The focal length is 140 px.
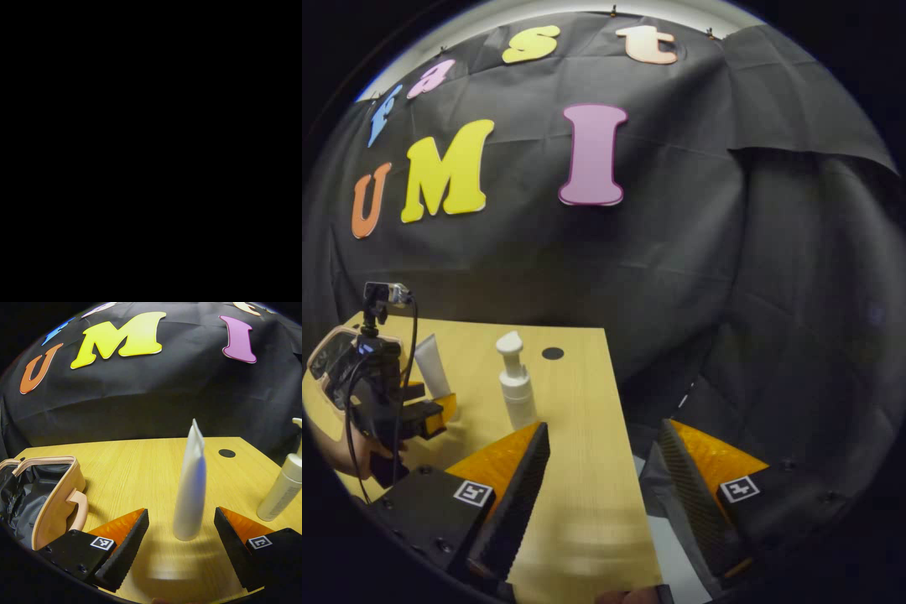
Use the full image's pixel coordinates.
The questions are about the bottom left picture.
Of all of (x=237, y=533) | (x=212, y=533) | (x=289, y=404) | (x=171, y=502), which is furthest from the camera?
(x=289, y=404)

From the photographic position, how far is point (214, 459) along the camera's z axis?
0.30 m

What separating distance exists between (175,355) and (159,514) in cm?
44.7

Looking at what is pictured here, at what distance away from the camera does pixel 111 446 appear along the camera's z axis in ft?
1.36

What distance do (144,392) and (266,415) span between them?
0.45m

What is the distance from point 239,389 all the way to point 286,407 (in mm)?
254

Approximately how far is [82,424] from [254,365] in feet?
2.13

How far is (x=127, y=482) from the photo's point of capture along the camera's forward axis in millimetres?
258

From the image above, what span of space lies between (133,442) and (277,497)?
1.332 feet

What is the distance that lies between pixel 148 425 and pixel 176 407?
10.8 centimetres

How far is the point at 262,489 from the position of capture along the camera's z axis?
0.18 m

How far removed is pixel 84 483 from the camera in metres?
0.24

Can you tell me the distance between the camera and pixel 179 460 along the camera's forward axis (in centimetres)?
31.4

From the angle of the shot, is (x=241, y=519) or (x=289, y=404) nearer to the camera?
(x=241, y=519)

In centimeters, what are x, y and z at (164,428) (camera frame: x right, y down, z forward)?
(4.2, -9.0, 42.1)

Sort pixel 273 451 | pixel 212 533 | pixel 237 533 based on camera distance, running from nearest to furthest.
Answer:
pixel 237 533 < pixel 212 533 < pixel 273 451

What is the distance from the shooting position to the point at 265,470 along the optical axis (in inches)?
9.10

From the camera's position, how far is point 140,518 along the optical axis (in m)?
0.12

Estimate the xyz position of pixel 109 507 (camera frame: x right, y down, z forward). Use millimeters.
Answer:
(-77, 103, 205)

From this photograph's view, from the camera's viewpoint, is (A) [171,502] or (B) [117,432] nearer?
(A) [171,502]

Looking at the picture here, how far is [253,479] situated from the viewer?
215 millimetres

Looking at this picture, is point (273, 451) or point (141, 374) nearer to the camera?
point (141, 374)

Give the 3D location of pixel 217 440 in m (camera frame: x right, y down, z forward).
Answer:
(0.222, -0.051, 0.405)
